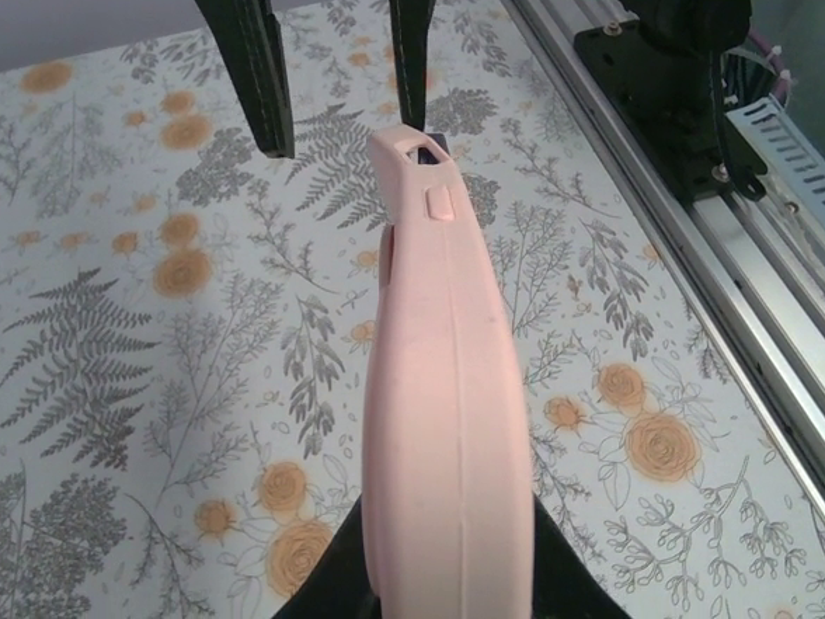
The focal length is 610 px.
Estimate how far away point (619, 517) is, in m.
0.32
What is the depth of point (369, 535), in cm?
6.5
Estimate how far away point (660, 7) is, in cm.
38.1
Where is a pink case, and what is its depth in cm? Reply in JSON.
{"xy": [448, 461], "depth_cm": 6.2}
